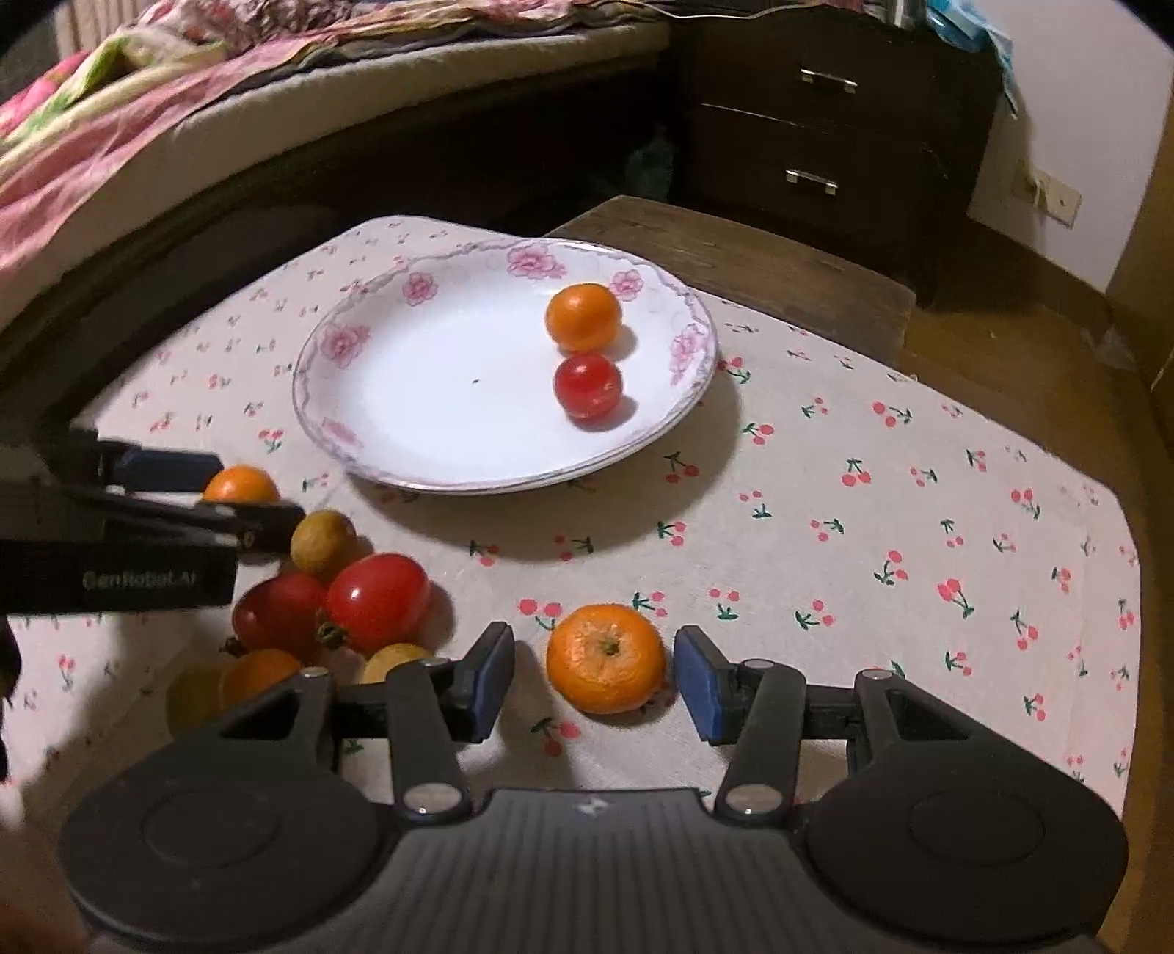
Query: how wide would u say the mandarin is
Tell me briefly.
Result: 3.5 cm
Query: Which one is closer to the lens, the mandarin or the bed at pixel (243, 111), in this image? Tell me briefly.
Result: The mandarin is closer to the camera.
